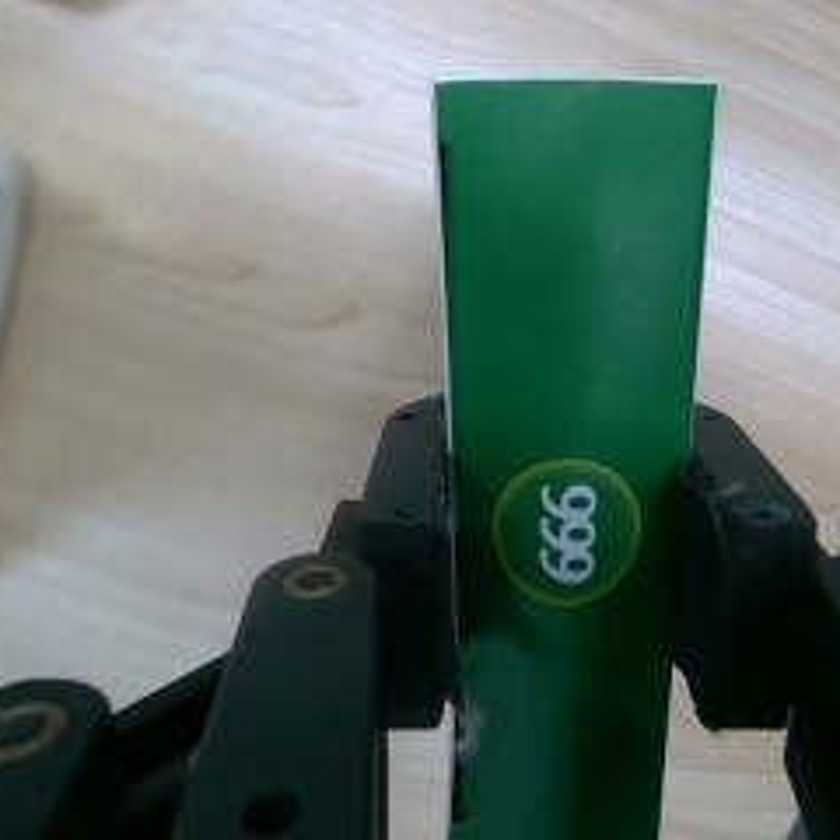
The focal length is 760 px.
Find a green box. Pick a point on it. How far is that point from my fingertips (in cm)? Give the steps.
Where the fingertips would meet: at (552, 463), depth ≈ 11.2 cm
Green box: at (572, 155), depth ≈ 8.0 cm
Ahead = object depth − fingertip depth = 8.0 − 11.2 = -3.2 cm
Right of the fingertips ≈ 0.0 cm
Down from the fingertips ≈ -3.4 cm
Total distance = √(ahead² + right² + down²) = √((-3.2)² + 0.0² + (-3.4)²) = 4.7 cm
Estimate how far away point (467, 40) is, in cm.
22.0
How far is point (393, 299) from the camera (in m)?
0.235
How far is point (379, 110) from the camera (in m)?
0.223
